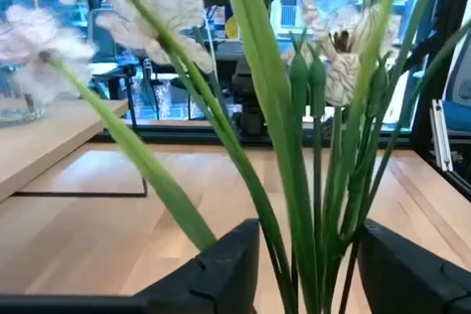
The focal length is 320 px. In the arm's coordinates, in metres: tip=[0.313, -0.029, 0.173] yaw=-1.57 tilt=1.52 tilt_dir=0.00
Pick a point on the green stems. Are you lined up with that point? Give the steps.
Green stems: pixel (297, 214)
Spot straight below the gripper: (299, 232)
Offset right in the picture: about -0.002 m
Offset up in the picture: about -0.006 m, ignoring height (the point only appears above the landing spot because of the viewpoint)
Picture right, in the arm's axes = (cos(yaw), sin(yaw)) = (cos(-1.57), sin(-1.57)) = (0.001, -1.000)
Picture up, in the arm's axes = (-sin(yaw), cos(yaw)) = (1.000, 0.001)
Move = offset right * picture right + offset up * picture up = -0.002 * (0.001, -1.000) + (-0.006) * (1.000, 0.001) = (-0.006, 0.002) m
New position = tip + move = (0.313, -0.029) + (-0.006, 0.002) = (0.307, -0.027) m
Distance to move = sqrt((-0.006)^2 + 0.002^2) = 0.006 m
Lined up (within 0.02 m)? 0.006 < 0.02, so yes
